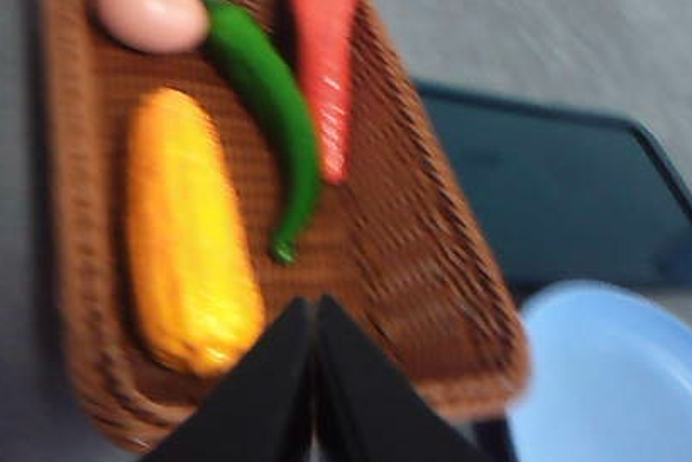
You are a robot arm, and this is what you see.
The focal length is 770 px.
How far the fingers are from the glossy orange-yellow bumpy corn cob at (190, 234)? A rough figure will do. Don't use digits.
One hundred eighty-nine millimetres.
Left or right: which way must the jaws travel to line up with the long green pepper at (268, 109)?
Left.
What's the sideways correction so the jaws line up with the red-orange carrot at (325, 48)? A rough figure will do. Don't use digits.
Right by five millimetres.
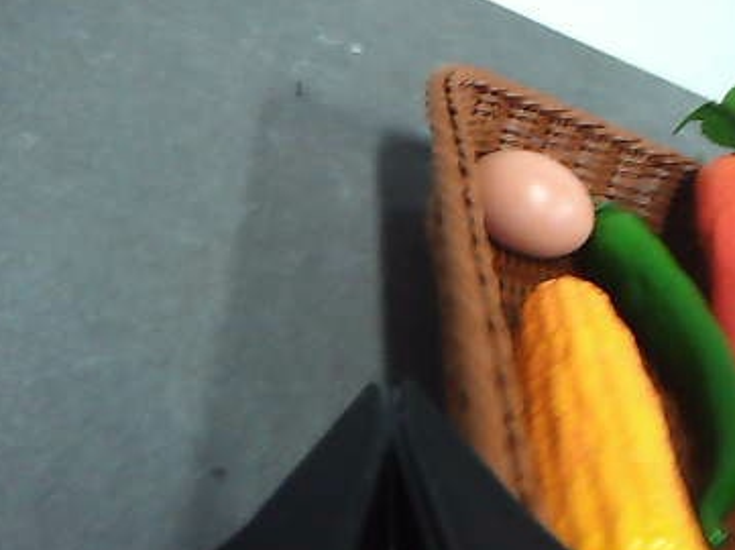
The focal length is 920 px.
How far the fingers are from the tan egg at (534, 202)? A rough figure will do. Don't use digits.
Two hundred eighty-four millimetres.
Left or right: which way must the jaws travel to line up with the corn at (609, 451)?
Right.
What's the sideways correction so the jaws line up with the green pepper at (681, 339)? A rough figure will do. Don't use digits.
Right by one hundred seventeen millimetres.
